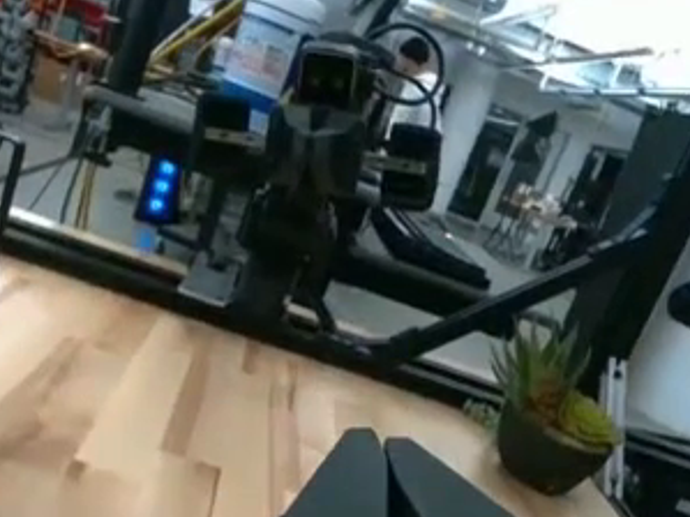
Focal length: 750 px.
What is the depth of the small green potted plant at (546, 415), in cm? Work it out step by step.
Physical size ≈ 18.4 cm
Opposite edges: (514, 337), (575, 484)
Apparent size = sqrt((575 - 514)^2 + (484 - 337)^2) = 159 px
Depth = focal length * physical size / apparent size = 750 * 18.4 / 159 = 86.8 cm
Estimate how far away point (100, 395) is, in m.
0.67
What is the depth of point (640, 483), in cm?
90.1
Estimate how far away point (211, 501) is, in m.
0.56
